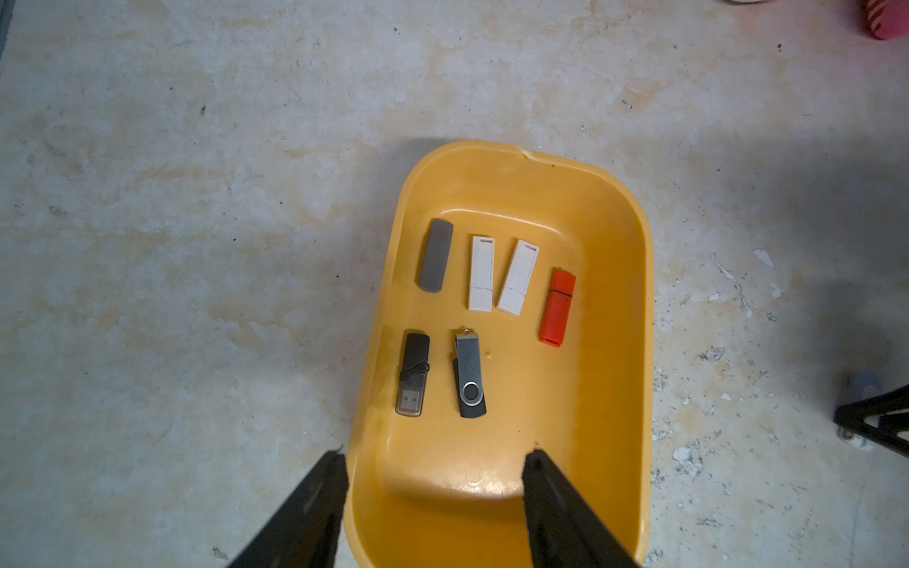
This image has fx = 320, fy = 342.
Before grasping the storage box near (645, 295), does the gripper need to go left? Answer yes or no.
No.
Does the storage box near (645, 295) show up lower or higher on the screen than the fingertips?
Higher.
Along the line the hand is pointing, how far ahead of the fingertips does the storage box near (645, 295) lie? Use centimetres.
11.0cm.
